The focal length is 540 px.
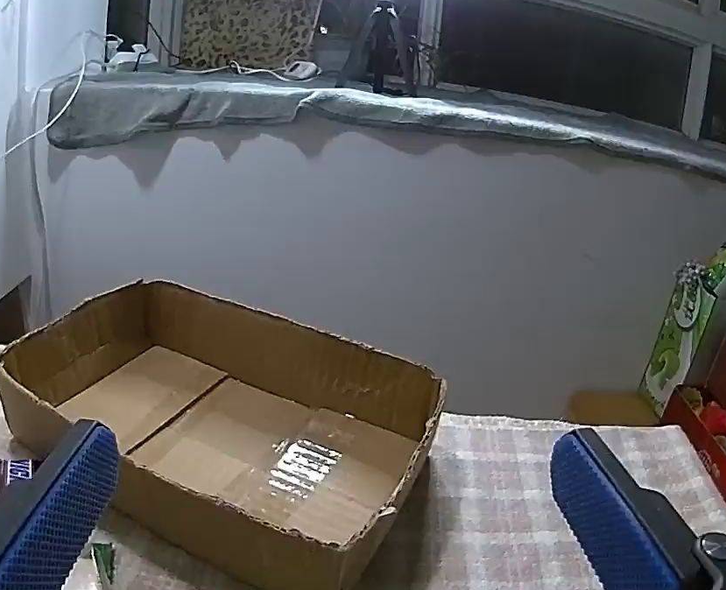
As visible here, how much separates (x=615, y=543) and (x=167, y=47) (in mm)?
1501

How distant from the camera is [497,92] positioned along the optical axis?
141.8cm

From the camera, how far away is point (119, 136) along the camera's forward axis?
0.72 meters

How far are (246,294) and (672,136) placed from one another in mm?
1237

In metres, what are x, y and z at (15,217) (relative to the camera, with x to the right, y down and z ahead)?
(-0.560, -0.122, 0.737)

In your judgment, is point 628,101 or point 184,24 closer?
point 184,24

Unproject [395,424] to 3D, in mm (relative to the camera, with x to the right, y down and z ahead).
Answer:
(23, 91, 373)

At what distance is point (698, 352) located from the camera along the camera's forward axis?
75.6 cm

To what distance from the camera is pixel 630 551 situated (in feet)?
0.25

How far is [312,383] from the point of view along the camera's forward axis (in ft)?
1.28

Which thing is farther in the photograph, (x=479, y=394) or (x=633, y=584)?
(x=479, y=394)

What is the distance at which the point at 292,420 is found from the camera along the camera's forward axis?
379 mm

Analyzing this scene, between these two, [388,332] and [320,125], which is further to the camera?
[388,332]

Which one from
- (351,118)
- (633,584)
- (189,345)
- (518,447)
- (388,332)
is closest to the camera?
(633,584)

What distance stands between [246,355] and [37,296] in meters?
0.64

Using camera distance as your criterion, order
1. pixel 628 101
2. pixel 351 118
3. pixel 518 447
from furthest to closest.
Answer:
pixel 628 101 > pixel 351 118 > pixel 518 447

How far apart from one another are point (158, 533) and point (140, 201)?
61.3 cm

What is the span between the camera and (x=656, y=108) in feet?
4.69

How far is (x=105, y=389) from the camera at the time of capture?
0.37 meters

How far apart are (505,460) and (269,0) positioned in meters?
1.29

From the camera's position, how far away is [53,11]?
27.86 inches

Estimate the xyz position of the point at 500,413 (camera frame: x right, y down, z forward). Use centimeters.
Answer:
(24.4, 21.0, 92.1)

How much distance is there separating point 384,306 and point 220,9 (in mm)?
956
